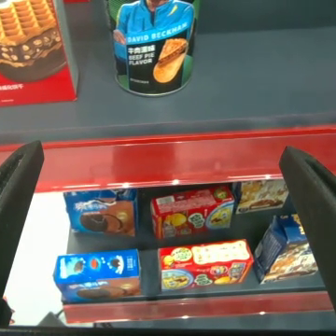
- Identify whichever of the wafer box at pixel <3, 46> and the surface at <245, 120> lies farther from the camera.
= surface at <245, 120>
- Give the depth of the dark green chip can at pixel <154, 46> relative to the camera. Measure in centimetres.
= 21.8
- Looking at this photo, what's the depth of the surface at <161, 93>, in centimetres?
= 24.7
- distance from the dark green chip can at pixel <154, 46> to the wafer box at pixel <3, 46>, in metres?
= 0.104
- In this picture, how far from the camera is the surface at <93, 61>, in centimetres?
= 27.8
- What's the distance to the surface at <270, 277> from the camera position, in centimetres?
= 52.7
